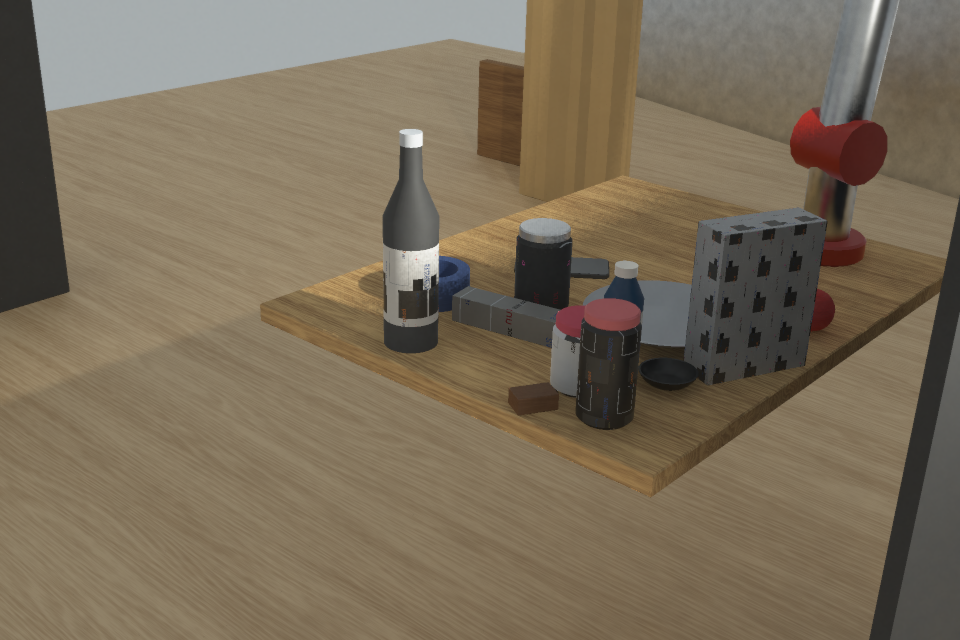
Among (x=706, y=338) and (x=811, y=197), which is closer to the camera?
(x=706, y=338)

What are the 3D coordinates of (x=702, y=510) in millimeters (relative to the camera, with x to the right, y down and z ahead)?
(502, 429, 2588)

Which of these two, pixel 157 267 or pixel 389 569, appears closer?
pixel 389 569

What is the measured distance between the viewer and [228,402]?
9.833ft

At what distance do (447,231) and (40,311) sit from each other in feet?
4.787

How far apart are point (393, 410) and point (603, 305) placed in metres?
1.669

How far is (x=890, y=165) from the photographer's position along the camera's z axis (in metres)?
5.002

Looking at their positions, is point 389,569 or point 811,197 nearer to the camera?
point 811,197

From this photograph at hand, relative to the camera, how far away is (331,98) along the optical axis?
609.7cm

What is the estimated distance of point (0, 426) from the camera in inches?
112.39

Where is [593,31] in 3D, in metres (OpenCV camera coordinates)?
(0.414, -1.053, 4.193)

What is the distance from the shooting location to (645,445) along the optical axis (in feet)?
4.481

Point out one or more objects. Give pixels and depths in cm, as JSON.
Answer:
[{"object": "bowl", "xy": [668, 373], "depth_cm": 153.1}, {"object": "jar", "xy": [608, 363], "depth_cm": 135.4}]

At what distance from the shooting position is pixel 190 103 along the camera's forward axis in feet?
19.428

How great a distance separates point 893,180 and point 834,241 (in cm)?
330.4

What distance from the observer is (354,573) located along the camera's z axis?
7.696 feet

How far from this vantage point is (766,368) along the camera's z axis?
5.065 feet

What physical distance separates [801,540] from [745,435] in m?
0.455
